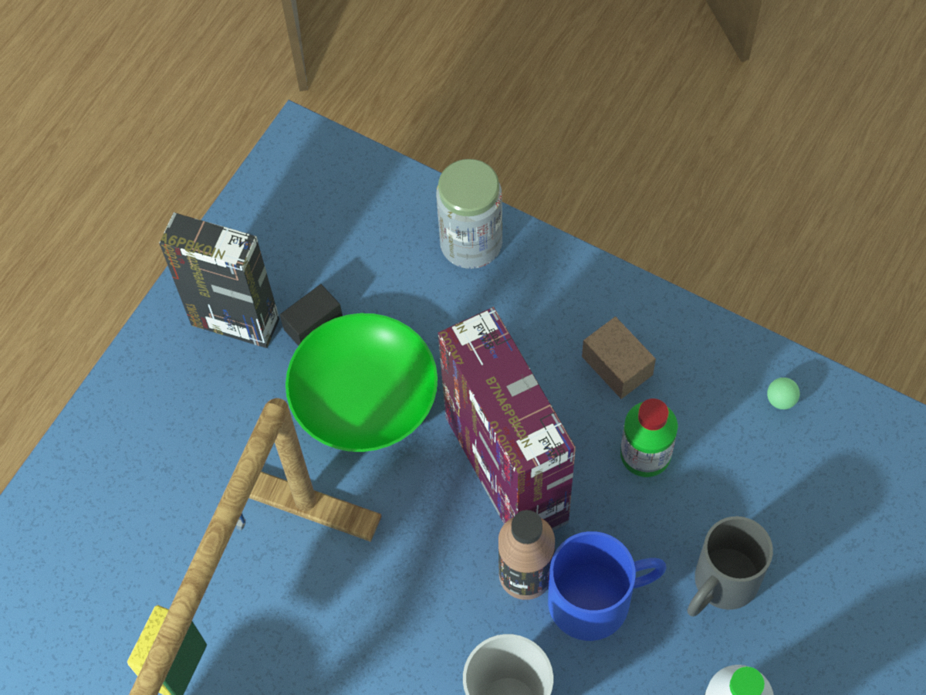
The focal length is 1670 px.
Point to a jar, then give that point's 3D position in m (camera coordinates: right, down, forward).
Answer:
(470, 213), at (0.008, -0.143, 1.783)

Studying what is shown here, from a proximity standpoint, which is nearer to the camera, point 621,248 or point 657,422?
point 657,422

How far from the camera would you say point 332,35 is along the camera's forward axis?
277.5 centimetres

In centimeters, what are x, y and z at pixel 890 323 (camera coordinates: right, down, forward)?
(64.4, -3.7, 251.8)

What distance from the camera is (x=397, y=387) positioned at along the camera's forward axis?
1.829 meters

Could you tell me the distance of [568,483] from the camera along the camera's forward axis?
5.414 ft

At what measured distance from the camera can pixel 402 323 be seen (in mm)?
1832

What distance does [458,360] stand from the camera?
5.285 feet

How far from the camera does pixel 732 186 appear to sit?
2629 millimetres

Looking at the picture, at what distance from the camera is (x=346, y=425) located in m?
1.811

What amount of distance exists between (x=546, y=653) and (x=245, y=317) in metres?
0.480

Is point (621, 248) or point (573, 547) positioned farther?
point (621, 248)

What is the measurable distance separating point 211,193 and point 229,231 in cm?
96.5

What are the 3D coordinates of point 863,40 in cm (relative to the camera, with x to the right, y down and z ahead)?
(65.9, -50.4, 274.2)

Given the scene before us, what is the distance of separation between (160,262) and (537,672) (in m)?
1.196

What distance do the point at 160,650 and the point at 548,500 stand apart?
1.401ft

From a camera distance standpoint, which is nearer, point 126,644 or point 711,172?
point 126,644

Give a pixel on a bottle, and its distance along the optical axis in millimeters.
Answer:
(525, 555), 1620 millimeters

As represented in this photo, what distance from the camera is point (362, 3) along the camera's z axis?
2.802 metres
